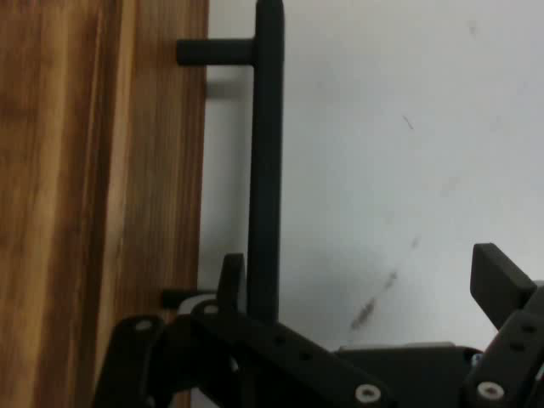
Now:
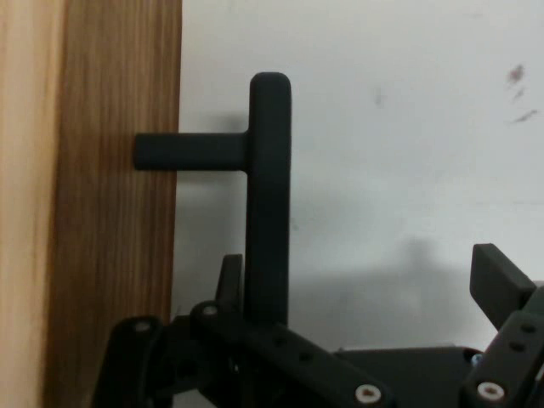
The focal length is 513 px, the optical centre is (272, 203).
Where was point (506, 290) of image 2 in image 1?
on the gripper
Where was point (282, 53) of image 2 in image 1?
out of view
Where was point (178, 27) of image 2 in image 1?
out of view
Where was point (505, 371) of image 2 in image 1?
on the gripper
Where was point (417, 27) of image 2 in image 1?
out of view
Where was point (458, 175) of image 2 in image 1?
out of view
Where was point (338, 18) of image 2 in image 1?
out of view
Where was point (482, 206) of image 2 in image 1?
out of view
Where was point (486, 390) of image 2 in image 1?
on the gripper
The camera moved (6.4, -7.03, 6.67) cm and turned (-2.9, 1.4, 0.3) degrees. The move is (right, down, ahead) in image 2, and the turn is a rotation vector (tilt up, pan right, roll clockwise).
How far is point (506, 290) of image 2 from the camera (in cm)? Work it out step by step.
Same point in image 1: it moves with the camera, so can't triangulate
Depth by eye ≈ 15.5 cm
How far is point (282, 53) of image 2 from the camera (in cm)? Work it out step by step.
Same point in image 1: out of view, so can't triangulate
Depth by eye ≈ 24.0 cm
